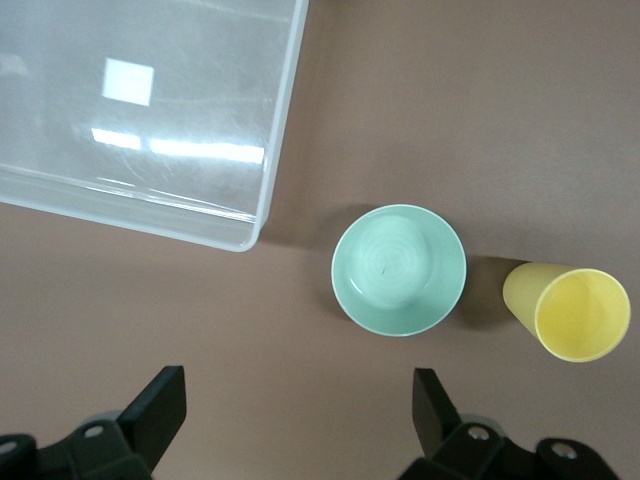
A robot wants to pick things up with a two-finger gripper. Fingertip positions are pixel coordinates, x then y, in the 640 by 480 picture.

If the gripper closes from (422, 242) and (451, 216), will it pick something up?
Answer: Yes

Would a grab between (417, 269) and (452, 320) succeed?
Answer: Yes

